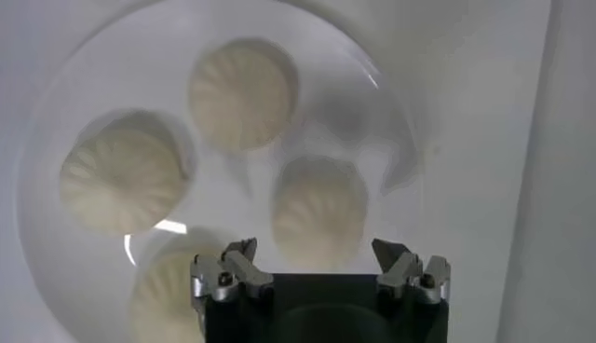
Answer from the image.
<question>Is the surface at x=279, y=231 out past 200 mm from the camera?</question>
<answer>yes</answer>
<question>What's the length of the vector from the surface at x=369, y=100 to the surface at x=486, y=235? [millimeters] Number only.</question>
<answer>184</answer>
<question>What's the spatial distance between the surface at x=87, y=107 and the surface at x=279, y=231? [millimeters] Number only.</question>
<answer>177</answer>
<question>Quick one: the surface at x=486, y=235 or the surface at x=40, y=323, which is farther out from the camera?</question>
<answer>surface at x=486, y=235</answer>
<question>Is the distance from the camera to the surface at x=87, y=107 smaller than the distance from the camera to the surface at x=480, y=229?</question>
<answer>yes</answer>
